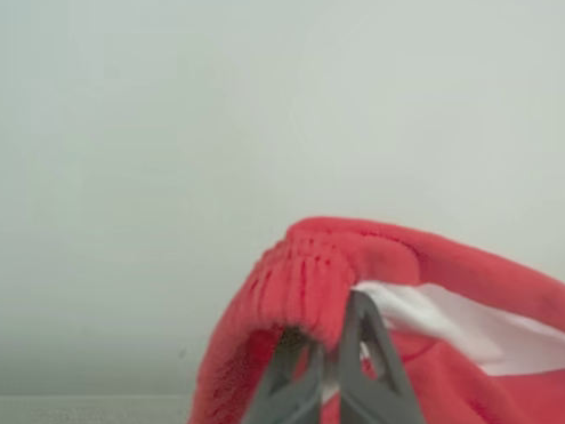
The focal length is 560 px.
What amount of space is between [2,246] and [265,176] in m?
0.203

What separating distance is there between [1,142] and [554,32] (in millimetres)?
446

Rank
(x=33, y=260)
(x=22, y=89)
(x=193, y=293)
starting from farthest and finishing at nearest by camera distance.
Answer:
1. (x=193, y=293)
2. (x=33, y=260)
3. (x=22, y=89)

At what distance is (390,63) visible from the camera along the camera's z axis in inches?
17.79

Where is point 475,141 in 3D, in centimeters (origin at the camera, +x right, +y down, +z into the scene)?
(18.1, -6.6, 52.2)

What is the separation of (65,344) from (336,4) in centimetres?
34.9

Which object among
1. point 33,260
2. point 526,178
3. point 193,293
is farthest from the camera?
point 526,178

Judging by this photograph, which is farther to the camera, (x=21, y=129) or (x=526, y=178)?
(x=526, y=178)

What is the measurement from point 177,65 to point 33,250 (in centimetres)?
17.4

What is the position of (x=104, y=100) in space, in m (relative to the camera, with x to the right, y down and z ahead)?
(-0.118, -0.073, 0.391)

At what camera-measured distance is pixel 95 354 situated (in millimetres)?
494

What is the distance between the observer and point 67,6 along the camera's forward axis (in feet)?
1.175

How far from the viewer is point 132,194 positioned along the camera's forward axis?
432 millimetres

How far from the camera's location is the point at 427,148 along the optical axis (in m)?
0.508

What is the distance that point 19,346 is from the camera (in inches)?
18.19

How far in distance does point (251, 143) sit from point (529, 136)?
284 mm

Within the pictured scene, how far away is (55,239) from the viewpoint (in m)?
0.427

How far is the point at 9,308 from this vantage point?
0.441m

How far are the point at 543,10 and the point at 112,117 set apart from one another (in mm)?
357

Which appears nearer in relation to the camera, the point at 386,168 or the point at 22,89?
the point at 22,89

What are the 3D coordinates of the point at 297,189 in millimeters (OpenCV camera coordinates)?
(13, -19, 482)

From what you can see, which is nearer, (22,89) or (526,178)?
(22,89)

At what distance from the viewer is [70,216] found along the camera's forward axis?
423 millimetres
